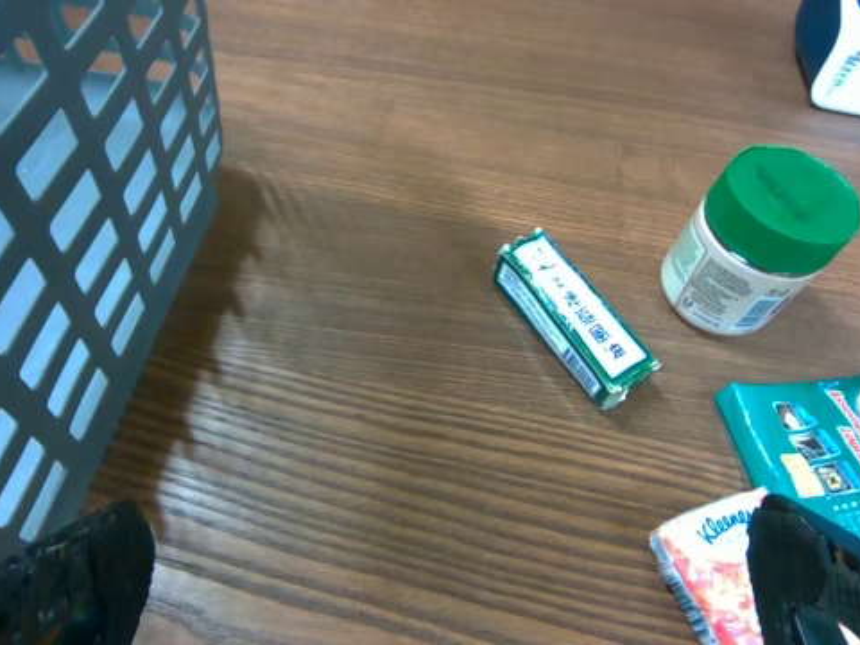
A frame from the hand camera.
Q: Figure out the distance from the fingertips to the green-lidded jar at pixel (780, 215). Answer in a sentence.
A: Right now, the green-lidded jar at pixel (780, 215) is 0.240 metres from the gripper tips.
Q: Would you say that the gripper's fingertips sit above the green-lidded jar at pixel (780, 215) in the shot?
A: No.
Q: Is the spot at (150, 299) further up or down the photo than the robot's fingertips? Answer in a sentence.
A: The spot at (150, 299) is further up in the photo.
